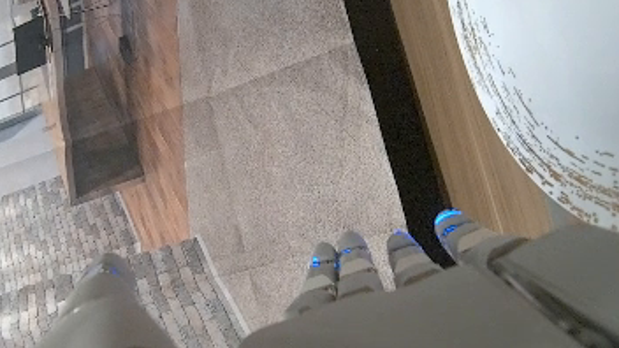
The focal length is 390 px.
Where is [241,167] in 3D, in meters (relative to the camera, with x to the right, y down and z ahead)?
(-0.089, -0.007, 0.488)

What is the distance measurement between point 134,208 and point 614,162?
47.8 centimetres

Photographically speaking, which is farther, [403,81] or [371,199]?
[403,81]

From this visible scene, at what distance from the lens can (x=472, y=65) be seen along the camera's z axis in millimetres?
291

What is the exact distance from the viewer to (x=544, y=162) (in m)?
0.233

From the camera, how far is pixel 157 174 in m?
0.497

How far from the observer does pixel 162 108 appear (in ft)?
1.672

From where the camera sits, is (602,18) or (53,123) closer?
(602,18)

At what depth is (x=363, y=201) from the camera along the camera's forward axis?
0.468 meters

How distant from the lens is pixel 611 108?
18.9cm

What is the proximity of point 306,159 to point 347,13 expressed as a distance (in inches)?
6.81

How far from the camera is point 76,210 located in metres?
0.502

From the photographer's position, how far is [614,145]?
7.43 inches

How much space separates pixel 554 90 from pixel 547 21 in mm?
32

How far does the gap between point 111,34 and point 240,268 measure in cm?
35.8

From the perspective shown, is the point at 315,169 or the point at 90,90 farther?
the point at 90,90

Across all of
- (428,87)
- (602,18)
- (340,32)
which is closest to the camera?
(602,18)

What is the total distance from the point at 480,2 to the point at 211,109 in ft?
1.081

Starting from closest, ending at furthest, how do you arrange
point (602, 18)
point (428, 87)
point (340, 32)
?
point (602, 18)
point (428, 87)
point (340, 32)

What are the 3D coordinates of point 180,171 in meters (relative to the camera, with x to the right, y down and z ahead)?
(-0.173, -0.003, 0.495)

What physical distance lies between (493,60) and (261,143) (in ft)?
0.926

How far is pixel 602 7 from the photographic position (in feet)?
0.598

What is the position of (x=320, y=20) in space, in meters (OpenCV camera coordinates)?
(0.010, -0.175, 0.503)
